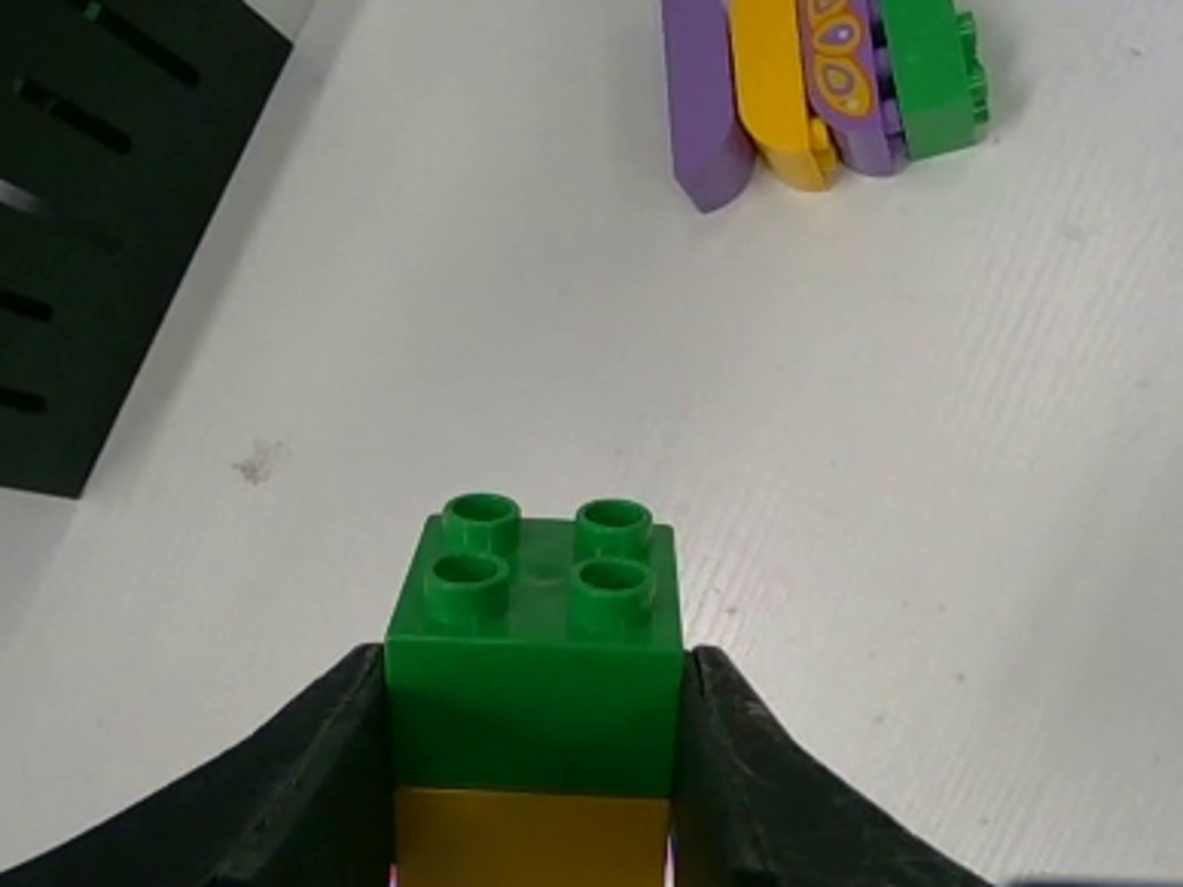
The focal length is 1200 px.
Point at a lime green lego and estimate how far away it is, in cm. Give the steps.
Location: (931, 41)
Edge pixels: (891, 61), (972, 47)
Size in the image = sqrt((972 - 891)^2 + (61 - 47)^2) = 82 px
True size ≈ 2.1 cm
Distance from the camera = focal length * true size / size in the image = 1200 * 2.1 / 82 = 30.7 cm
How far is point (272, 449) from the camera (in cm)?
42.1
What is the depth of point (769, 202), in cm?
36.6
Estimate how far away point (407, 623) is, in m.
0.127
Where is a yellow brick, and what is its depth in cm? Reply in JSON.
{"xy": [525, 858], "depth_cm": 13.7}
